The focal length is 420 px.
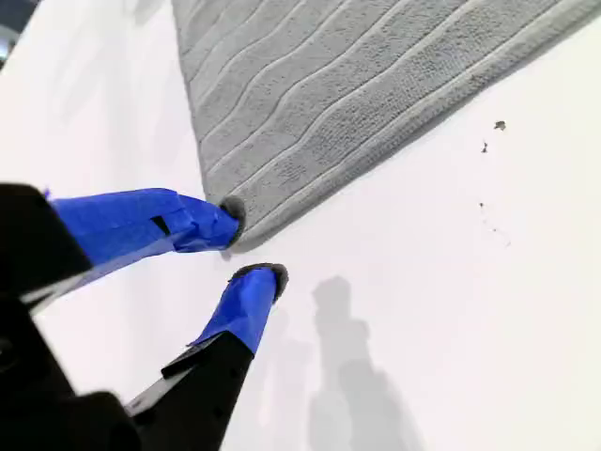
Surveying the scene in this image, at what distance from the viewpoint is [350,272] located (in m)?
0.174

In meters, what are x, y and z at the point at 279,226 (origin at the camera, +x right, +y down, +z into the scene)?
(-0.012, 0.001, 0.199)

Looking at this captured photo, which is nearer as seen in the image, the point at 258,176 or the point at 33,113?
the point at 258,176

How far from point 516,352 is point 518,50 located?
10.1 cm

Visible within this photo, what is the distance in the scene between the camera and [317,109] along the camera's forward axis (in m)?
0.192

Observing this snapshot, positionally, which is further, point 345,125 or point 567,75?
point 345,125

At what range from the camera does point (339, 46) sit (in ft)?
0.633

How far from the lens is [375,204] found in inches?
6.74

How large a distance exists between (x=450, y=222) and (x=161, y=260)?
168 millimetres

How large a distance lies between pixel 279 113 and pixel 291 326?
0.102 metres

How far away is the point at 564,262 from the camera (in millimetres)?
129

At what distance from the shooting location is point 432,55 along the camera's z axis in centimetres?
16.4

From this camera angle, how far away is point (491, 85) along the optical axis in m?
0.150

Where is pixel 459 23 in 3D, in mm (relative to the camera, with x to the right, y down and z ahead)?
(58, -75, 159)

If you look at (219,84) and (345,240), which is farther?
(219,84)

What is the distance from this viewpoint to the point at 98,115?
342mm

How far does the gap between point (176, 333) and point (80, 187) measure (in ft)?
0.592
